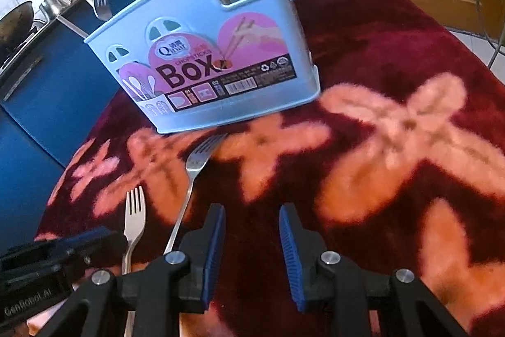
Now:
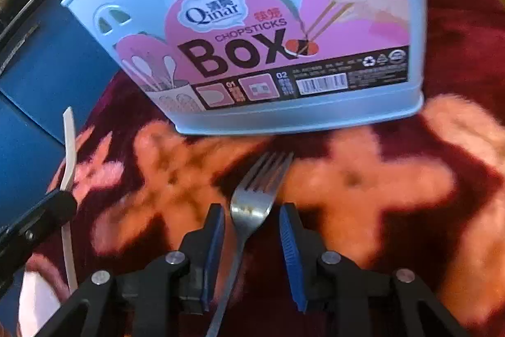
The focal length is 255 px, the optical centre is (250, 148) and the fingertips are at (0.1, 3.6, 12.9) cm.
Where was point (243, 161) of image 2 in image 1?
[198, 141]
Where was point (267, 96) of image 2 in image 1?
[209, 98]
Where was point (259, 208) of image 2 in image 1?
[202, 161]
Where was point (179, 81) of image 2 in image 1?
[157, 92]
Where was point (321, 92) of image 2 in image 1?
[241, 91]
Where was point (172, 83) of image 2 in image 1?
[153, 94]
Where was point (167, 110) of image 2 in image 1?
[150, 115]
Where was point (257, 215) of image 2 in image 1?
[200, 165]
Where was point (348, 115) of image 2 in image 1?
[264, 106]
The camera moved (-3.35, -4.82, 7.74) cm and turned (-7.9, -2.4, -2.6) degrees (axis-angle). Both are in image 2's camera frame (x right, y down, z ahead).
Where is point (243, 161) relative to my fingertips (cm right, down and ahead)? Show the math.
In image 1: (198, 141)
Lens distortion: small
Without the rotation = (198, 141) rotated by (7.9, 2.4, 2.6) degrees = (210, 104)
Parallax in y = 104 − 161 = -57 px
Pixels from centre = 104 − 148 = -44 px
Depth = (focal length × move down − pixels from centre × move ahead) / parallax = (255 × (-4.82) − (-44) × 7.74) / (-57) = (-1229.1 − (-340.56)) / (-57) = -888.54 / (-57) = 15.6 cm
Right of the camera = (x − centre x) × depth / focal length = (243 − 250) × 15.6 / 255 = -0.4 cm
Down from the camera = (y − centre y) × depth / focal length = (161 − 148) × 15.6 / 255 = 0.8 cm
From the fingertips = (right, down, depth) − fingertips = (-0.4, 0.8, 15.6) − (0.1, 3.6, 12.9) = (-0.5, -2.8, 2.7) cm
If I closed now, would that point be between the fingertips? no
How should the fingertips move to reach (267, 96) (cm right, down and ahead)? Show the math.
In image 1: (209, 98)
Lens distortion: small
Without the rotation = (209, 98) rotated by (7.9, 2.4, 2.6) degrees = (222, 59)
Parallax in x = 222 − 267 = -45 px
Pixels from centre = 222 − 250 = -28 px
Depth = (focal length × move right − pixels from centre × move ahead) / parallax = (255 × (-3.35) − (-28) × 7.74) / (-45) = (-854.25 − (-216.72)) / (-45) = -637.53 / (-45) = 14.2 cm
Right of the camera = (x − centre x) × depth / focal length = (267 − 250) × 14.2 / 255 = 0.9 cm
Down from the camera = (y − centre y) × depth / focal length = (96 − 148) × 14.2 / 255 = -2.9 cm
From the fingertips = (right, down, depth) − fingertips = (0.9, -2.9, 14.2) − (0.1, 3.6, 12.9) = (0.8, -6.5, 1.3) cm
If I closed now, would that point be between the fingertips? no
